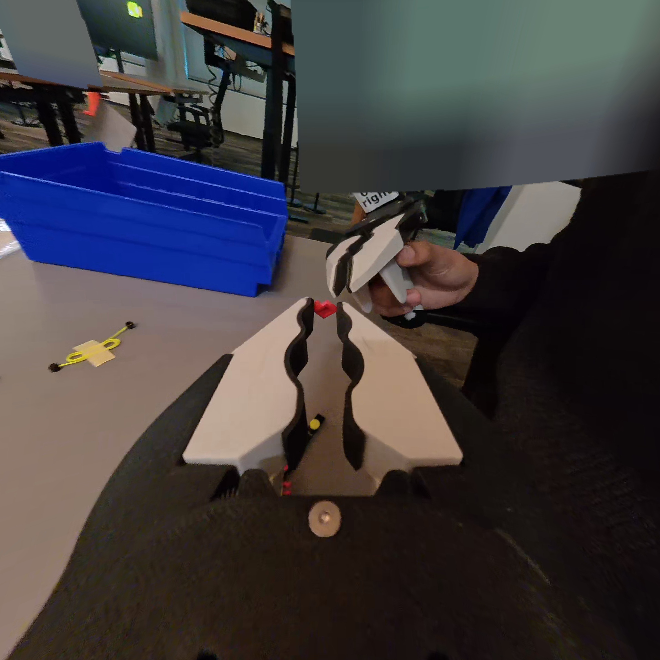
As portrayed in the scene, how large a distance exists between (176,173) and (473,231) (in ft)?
6.607

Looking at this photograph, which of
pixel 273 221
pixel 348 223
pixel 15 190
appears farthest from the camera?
pixel 348 223

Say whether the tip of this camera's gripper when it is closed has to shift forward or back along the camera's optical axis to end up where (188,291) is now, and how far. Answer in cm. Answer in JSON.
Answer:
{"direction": "forward", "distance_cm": 19.6}

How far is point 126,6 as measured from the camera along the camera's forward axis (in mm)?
3950

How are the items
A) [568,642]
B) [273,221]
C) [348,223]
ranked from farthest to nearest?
[348,223]
[273,221]
[568,642]

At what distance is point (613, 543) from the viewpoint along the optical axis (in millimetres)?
143

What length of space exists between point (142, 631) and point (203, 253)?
13.16 inches

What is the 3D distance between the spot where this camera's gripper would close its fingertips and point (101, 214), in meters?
0.293

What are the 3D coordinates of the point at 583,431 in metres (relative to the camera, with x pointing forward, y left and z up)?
(0.160, -0.146, -0.059)

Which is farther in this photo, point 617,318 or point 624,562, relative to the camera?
point 617,318

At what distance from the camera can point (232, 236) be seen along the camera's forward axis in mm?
305

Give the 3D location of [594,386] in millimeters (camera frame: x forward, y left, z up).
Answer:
(163, -156, -33)

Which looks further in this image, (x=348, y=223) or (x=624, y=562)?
(x=348, y=223)

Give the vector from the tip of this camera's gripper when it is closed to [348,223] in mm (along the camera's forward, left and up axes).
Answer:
(2871, -205, 1147)

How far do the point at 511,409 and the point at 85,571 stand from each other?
9.82 inches

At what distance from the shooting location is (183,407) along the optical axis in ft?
0.250

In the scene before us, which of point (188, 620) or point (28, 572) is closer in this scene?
point (188, 620)

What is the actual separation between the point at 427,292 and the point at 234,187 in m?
0.363

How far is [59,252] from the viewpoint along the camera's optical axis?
1.052 feet

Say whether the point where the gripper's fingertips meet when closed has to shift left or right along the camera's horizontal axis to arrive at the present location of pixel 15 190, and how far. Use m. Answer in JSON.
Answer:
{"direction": "left", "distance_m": 0.308}

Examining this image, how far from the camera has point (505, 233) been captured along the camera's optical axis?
8.616ft

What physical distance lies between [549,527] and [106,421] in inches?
10.25

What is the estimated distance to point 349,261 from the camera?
7.54 inches

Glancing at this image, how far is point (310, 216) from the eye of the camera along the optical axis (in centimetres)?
296.0

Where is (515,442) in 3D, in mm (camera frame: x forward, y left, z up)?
(201, -134, -82)

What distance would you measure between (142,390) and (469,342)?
1.798m

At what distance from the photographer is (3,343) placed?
9.37 inches
